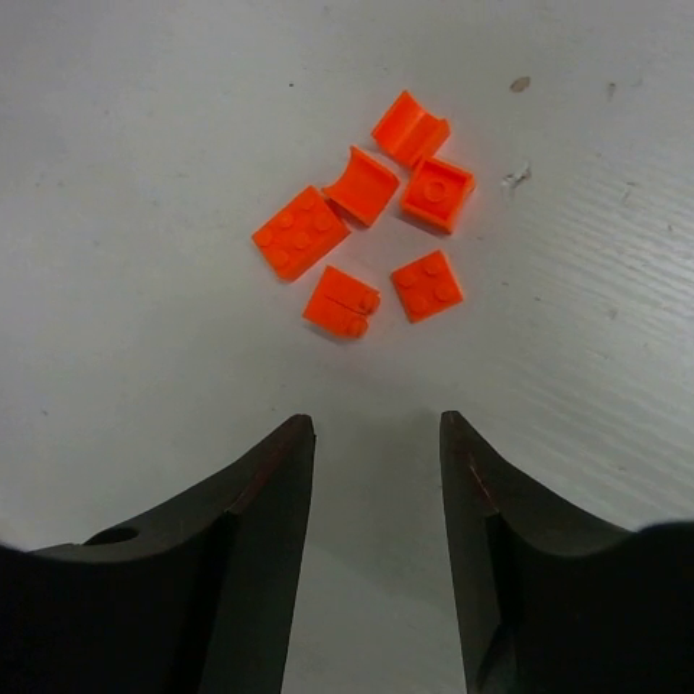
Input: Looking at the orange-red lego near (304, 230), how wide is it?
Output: 0.9 in
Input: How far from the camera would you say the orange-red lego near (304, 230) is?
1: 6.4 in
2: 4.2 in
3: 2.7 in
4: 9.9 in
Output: 1
